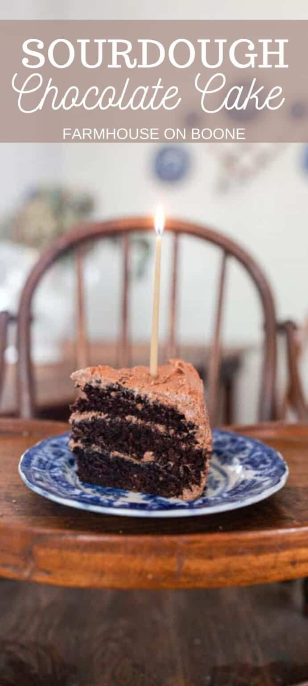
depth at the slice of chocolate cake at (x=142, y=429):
78.1 centimeters
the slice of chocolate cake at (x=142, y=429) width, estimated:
10.8 centimeters
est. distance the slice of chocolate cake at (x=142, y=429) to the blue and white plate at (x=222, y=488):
7.6 centimeters
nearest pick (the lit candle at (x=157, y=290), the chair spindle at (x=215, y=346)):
The lit candle
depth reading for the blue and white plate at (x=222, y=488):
78.3 centimeters
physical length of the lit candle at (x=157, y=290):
13.2 centimeters
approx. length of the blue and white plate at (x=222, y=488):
19.9 centimeters
